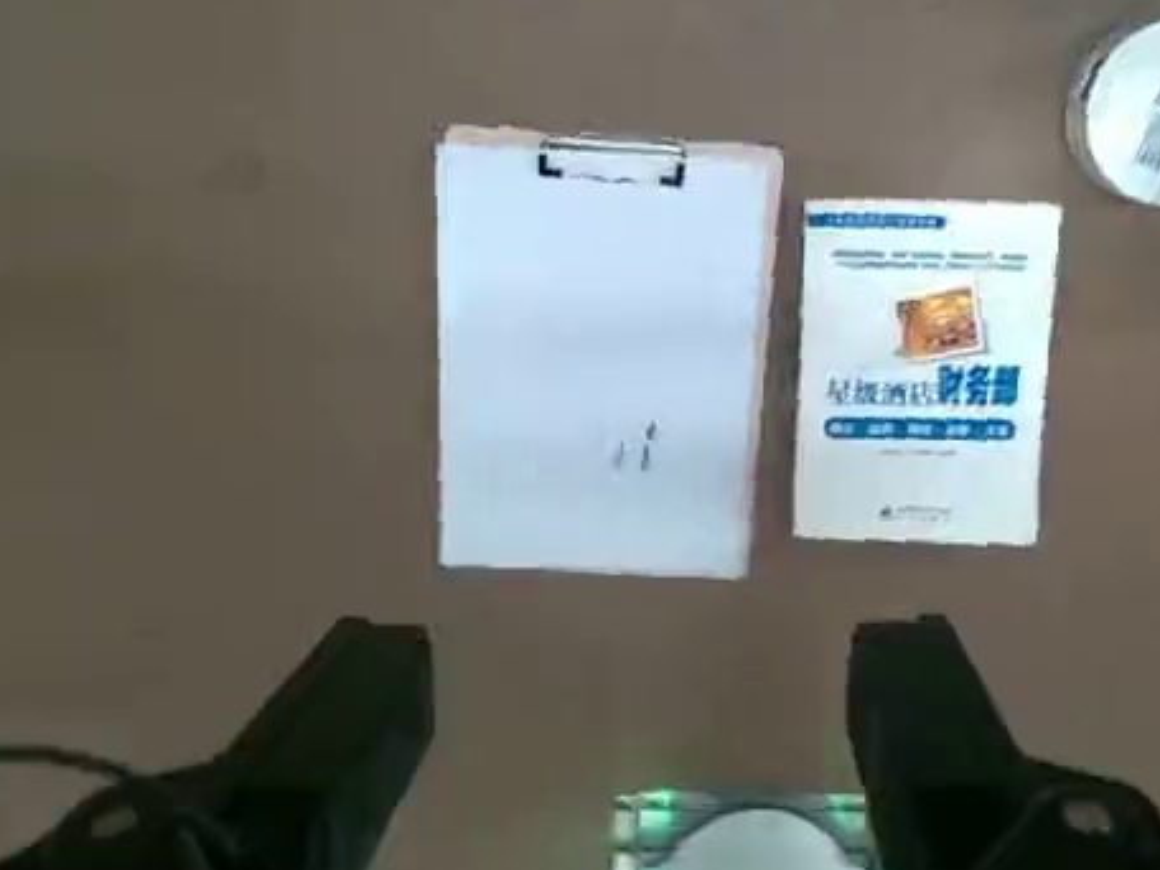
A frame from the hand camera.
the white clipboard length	309 millimeters
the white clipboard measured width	221 millimeters
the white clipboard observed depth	659 millimeters
